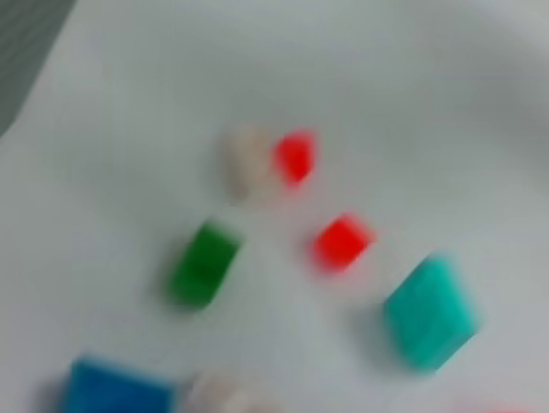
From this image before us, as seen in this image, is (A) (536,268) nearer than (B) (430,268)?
No

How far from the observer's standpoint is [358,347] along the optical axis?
42.0 cm

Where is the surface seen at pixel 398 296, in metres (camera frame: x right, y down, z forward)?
(0.045, 0.033, 0.433)

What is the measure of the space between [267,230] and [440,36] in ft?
0.67

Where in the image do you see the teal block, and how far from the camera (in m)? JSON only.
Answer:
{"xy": [428, 311], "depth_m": 0.418}

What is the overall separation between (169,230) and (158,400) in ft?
0.27

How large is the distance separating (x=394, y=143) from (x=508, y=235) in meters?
0.06

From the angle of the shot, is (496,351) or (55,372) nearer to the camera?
(55,372)

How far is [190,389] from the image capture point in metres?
0.37

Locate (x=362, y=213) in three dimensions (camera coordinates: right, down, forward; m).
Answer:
(0.035, 0.003, 0.471)

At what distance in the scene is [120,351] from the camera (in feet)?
1.21

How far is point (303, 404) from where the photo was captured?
1.280 ft

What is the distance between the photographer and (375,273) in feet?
1.48

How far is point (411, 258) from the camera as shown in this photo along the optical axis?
18.39 inches

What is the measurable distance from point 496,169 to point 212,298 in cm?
19.7

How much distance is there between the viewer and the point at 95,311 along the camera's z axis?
0.37m

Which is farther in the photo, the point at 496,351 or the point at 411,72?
the point at 411,72

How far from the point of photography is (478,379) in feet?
1.44
